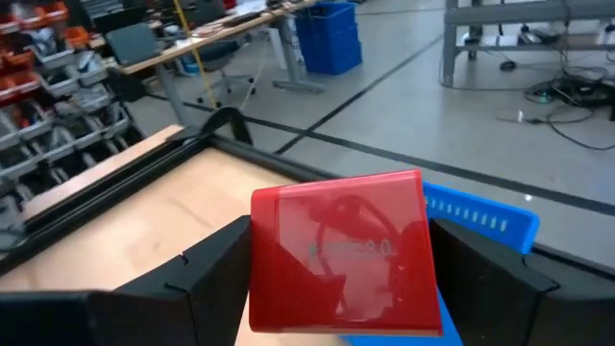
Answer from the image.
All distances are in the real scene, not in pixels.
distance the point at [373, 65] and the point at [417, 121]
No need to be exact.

1.3 m

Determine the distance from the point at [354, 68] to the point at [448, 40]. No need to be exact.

1.0 m

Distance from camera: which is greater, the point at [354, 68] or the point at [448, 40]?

the point at [354, 68]

